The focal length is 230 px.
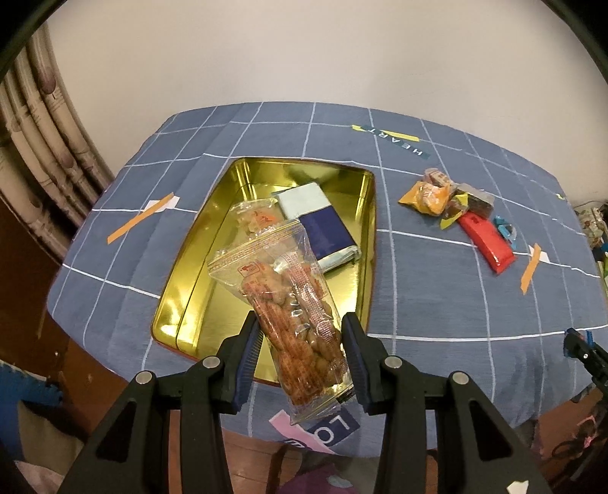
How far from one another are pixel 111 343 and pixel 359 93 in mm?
632

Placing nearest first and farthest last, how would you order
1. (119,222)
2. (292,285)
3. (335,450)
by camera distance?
(292,285) → (335,450) → (119,222)

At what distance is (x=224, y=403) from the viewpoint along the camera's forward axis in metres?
0.061

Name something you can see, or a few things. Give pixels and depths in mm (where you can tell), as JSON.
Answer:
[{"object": "peanut packet", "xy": [293, 312], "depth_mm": 107}, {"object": "gold tin", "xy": [365, 213]}]

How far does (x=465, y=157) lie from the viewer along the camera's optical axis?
0.358m

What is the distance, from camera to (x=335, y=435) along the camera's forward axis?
160 millimetres

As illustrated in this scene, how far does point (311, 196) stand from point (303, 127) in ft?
0.703

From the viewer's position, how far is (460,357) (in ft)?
0.614

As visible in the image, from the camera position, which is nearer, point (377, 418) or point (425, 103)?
point (377, 418)

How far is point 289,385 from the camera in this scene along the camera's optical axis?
0.105 metres

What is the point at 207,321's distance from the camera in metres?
0.216

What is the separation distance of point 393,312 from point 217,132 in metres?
0.452

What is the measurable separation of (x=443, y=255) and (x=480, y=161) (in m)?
0.309

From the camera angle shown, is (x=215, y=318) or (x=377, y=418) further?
(x=215, y=318)

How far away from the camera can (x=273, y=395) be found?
0.182 meters

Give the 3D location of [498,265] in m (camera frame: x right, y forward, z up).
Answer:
(0.253, 0.224, -0.009)

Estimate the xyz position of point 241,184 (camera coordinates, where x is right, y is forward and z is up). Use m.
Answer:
(-0.083, 0.295, 0.100)

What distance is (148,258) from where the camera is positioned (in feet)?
0.827
